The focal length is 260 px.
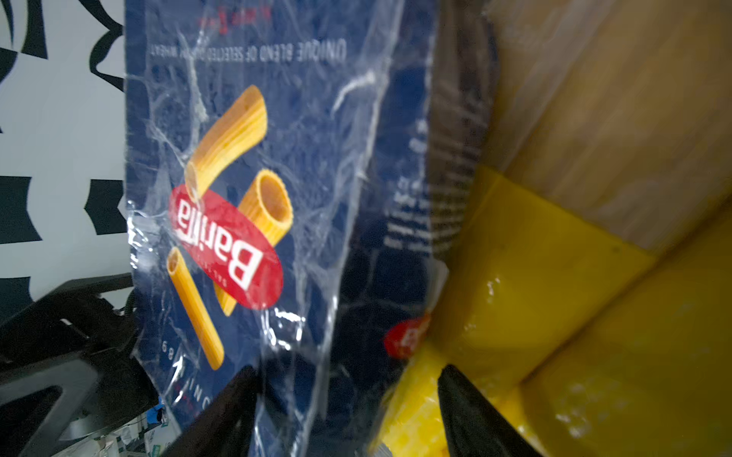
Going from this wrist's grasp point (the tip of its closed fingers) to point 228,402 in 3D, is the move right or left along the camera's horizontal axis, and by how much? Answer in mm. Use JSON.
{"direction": "left", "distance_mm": 33}

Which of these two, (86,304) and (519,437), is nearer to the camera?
(519,437)

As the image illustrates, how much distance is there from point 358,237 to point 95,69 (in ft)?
1.95

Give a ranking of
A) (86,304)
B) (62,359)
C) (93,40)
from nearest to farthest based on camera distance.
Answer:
(62,359), (86,304), (93,40)

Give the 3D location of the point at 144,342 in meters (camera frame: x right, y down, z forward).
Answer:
(-0.125, 0.063, 0.155)

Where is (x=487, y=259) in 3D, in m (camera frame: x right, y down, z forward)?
(0.047, 0.009, 0.088)

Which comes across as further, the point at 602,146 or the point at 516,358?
the point at 516,358

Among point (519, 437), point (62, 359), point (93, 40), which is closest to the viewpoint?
point (519, 437)

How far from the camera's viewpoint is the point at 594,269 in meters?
0.07

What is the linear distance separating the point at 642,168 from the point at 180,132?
15.7 centimetres

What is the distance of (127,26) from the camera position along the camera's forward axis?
11.4cm

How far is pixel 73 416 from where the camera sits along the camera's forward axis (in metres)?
0.13

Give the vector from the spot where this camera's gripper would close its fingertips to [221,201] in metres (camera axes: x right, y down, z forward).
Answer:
(-0.048, -0.061, 0.002)

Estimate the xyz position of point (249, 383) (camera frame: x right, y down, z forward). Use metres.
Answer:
(-0.032, 0.046, 0.082)

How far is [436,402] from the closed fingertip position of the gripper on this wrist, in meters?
0.04

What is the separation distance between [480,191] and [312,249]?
0.06 metres

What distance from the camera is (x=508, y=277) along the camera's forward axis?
85mm

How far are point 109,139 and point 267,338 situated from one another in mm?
568

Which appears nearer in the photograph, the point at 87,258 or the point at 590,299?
the point at 590,299

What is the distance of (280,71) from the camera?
7.3cm

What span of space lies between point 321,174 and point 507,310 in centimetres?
7.5

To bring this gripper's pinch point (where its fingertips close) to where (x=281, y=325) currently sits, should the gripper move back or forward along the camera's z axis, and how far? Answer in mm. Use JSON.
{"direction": "back", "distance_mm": 17}

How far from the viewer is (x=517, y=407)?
9.5 cm

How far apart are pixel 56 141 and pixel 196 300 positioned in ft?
1.70

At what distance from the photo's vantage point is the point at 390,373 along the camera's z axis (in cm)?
7.5

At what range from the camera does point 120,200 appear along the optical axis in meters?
0.48

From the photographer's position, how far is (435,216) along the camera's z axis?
0.209 feet
